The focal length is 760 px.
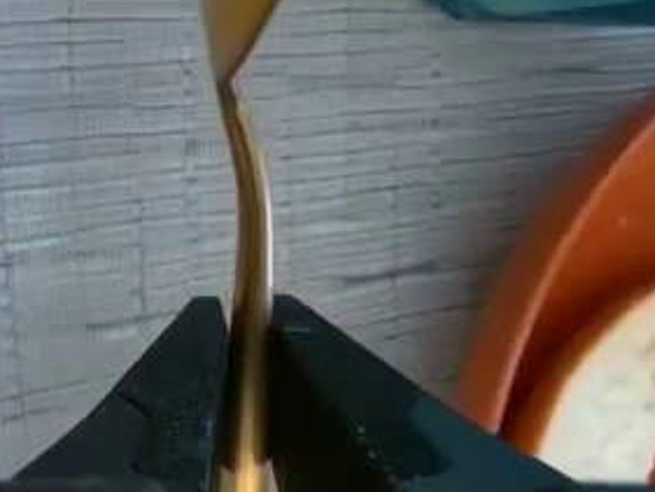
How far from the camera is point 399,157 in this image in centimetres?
16.4

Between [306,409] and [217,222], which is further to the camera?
[217,222]

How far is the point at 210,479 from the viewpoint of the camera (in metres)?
0.066

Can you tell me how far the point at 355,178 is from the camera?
15.9 cm

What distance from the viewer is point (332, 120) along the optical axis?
6.04 inches

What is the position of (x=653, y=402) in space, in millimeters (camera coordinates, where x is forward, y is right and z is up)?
(187, 70, -34)

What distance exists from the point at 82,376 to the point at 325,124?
0.223ft

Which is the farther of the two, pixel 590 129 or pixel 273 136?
pixel 590 129

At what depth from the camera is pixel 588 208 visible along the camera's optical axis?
0.149m

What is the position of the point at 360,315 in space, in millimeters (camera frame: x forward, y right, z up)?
(167, 6, -15)

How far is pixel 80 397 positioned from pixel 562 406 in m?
0.101

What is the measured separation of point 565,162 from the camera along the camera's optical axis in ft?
0.621

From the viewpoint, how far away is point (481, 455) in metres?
0.067

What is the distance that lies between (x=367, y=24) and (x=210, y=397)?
10.1 centimetres

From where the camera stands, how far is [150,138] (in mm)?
134

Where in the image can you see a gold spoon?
(255, 232)

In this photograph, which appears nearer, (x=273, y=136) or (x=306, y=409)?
(x=306, y=409)

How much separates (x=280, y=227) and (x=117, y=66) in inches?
1.81
